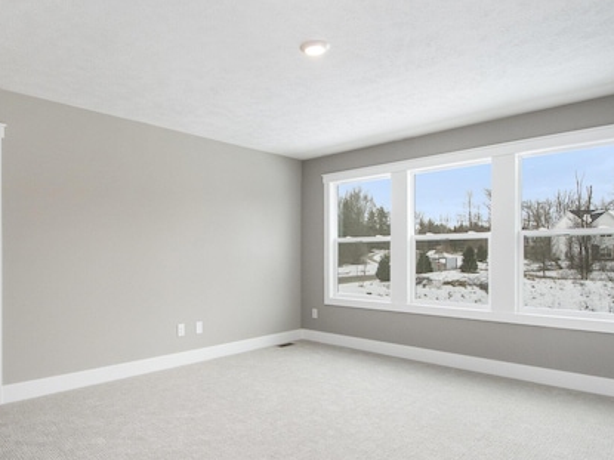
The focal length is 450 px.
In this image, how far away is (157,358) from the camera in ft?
14.8

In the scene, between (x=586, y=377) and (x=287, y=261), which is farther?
(x=287, y=261)

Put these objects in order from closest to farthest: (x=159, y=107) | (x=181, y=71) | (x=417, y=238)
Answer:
(x=181, y=71) → (x=159, y=107) → (x=417, y=238)

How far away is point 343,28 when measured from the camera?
2.73 meters

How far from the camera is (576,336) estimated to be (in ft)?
13.5

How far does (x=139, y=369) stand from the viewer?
4343 mm

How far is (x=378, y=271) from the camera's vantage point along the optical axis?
225 inches

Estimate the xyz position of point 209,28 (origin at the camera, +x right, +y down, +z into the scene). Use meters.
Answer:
(-0.59, -1.19, 2.67)

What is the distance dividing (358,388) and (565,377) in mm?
1846

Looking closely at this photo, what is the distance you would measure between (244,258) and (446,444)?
3.27 meters

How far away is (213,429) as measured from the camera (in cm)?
303

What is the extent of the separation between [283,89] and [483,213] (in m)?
2.52

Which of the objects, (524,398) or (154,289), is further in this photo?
(154,289)

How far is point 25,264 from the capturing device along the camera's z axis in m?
3.61

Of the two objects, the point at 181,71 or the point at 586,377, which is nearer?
the point at 181,71

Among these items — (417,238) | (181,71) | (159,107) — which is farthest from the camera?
(417,238)

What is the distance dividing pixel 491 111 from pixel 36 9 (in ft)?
12.4

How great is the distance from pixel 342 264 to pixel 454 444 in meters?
3.30

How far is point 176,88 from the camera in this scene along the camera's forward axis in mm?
3581

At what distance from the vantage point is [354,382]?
419cm

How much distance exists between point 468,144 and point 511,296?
1603 mm

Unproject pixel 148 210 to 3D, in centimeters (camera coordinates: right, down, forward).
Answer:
(-164, -20, 452)

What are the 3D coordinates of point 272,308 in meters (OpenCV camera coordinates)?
(-0.46, 1.04, 5.87)
